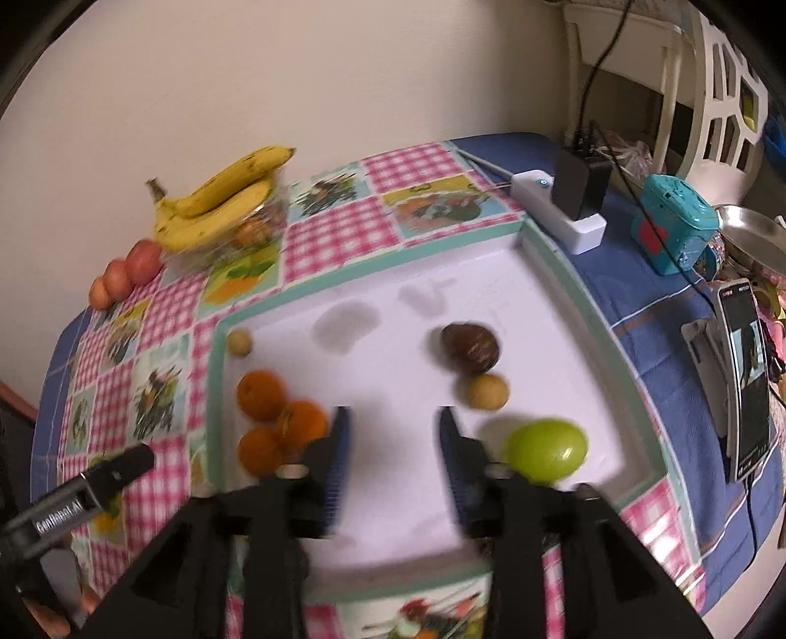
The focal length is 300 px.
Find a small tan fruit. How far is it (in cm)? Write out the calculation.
Pixel: (486, 391)
Opposite edges: (487, 373), (487, 411)
Size in the image = 411 - 373 = 38 px
Physical size ~ 2.4 cm
Distance from the camera = focal length * physical size / size in the image = 300 * 2.4 / 38 = 18.9 cm
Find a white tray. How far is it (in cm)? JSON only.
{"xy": [609, 354], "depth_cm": 17.0}
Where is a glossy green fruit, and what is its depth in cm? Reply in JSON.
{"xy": [546, 450], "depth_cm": 13.8}
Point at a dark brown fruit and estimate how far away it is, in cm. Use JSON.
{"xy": [470, 350], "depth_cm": 18.3}
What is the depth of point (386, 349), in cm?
22.8
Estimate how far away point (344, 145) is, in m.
0.401
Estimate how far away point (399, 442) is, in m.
0.191
